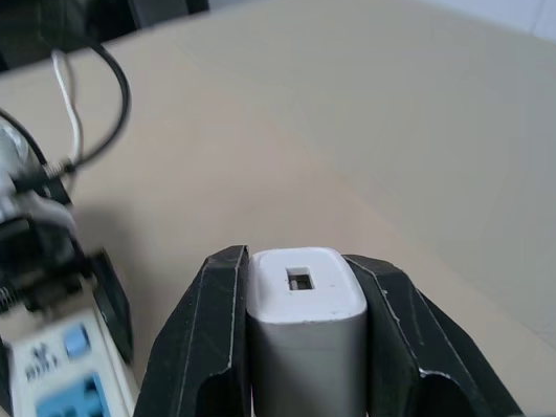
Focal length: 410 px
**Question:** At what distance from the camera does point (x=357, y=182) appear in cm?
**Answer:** 36.4

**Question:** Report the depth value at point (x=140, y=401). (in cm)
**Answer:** 5.5

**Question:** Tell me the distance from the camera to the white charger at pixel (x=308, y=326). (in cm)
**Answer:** 6.9

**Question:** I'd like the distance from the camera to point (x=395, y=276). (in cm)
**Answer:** 7.7

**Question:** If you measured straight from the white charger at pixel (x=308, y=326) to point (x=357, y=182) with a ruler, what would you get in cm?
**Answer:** 30.5

